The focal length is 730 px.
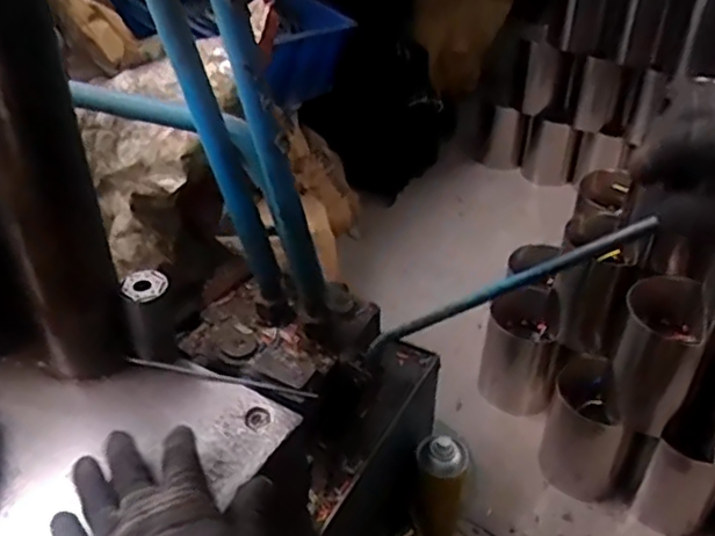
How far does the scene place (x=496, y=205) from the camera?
1596 mm

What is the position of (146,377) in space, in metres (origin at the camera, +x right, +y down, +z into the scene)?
(-0.170, 0.089, 0.594)

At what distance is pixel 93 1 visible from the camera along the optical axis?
3.211 feet

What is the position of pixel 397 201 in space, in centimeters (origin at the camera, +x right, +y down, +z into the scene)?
(8.9, -14.8, 162.1)

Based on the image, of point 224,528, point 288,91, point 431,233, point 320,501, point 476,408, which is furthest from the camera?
point 431,233

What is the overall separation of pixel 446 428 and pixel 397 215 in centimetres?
59.2

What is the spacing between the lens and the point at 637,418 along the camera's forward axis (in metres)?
0.911

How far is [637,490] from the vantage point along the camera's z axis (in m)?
0.986

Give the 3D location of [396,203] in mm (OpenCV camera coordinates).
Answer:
(86, -142, 1613)

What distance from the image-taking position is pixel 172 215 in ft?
2.594

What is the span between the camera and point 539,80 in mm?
1568

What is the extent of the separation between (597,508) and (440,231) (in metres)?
0.676

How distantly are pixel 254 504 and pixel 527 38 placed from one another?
1.327 m

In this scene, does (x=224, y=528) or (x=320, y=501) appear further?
(x=320, y=501)

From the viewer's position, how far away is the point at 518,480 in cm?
107.2

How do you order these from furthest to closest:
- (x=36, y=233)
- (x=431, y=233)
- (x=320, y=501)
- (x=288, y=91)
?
(x=431, y=233) > (x=288, y=91) > (x=320, y=501) > (x=36, y=233)

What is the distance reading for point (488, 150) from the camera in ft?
5.731

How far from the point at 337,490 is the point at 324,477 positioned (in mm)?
18

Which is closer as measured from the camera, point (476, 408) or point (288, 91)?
point (476, 408)

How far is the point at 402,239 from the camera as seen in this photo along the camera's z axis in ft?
4.873

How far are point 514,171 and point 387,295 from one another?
54.1cm

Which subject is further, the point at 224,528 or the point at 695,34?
the point at 695,34

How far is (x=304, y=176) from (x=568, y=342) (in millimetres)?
552
